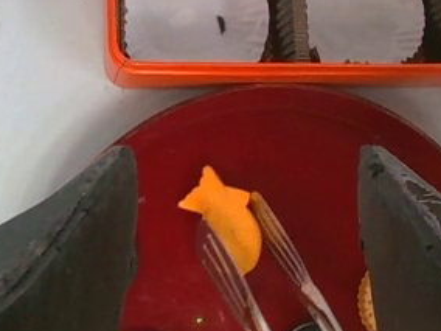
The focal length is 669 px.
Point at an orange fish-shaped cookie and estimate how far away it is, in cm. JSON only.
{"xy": [230, 212], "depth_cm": 38.8}
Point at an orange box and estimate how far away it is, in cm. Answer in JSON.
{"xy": [353, 78], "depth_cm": 39.6}
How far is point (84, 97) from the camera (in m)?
0.39
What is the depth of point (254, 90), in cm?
39.4
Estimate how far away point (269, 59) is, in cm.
41.3
